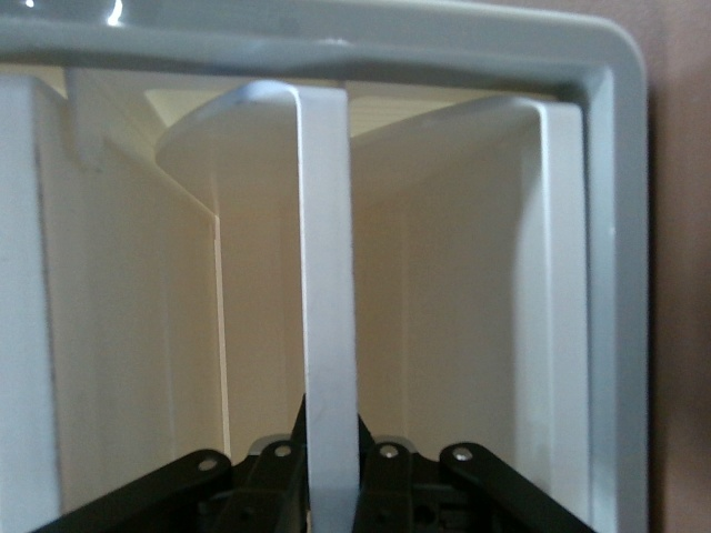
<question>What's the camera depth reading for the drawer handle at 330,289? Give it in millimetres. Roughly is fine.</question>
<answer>approximately 103 mm</answer>
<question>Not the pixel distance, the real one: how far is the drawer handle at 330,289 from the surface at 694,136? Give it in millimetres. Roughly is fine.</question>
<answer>approximately 98 mm</answer>
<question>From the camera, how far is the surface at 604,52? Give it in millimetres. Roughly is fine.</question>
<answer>approximately 110 mm</answer>
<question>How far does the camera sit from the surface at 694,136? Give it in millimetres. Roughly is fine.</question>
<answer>approximately 106 mm</answer>
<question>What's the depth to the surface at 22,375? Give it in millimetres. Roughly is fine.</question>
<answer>approximately 92 mm</answer>
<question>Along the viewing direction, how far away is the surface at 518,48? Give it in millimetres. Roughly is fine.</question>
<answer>approximately 106 mm</answer>
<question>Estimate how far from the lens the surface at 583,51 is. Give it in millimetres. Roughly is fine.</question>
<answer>approximately 109 mm</answer>
